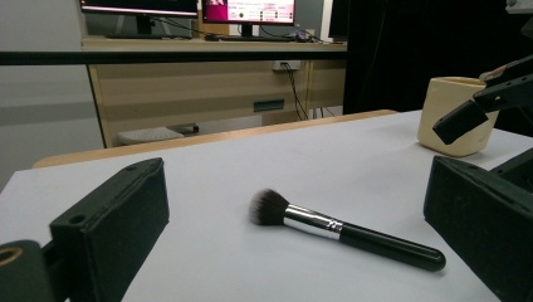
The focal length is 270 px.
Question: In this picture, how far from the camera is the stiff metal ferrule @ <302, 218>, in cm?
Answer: roughly 24.5 centimetres

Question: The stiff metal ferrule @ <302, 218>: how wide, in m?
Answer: roughly 0.019 metres

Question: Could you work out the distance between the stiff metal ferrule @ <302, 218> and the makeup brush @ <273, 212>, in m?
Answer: roughly 0.027 metres

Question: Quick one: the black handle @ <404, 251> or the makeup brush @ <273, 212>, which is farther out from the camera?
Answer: the makeup brush

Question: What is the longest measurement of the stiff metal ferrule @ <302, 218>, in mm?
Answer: roughly 49 millimetres

